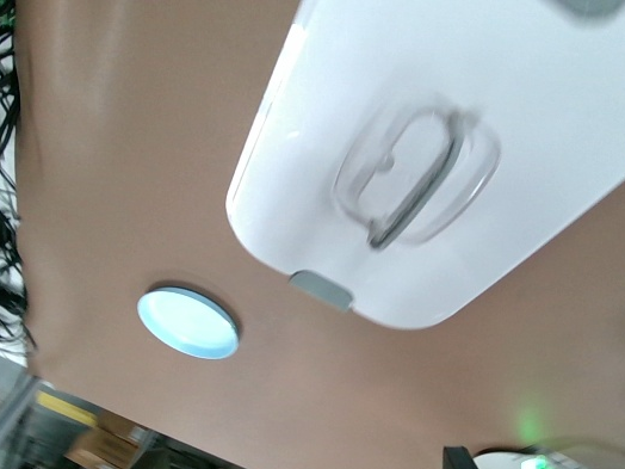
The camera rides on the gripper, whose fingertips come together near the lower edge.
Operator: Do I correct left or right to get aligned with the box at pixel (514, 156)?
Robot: Right.
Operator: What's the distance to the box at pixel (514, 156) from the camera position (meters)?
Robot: 0.312 m.
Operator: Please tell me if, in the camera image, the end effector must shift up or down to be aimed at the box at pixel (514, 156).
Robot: Up.
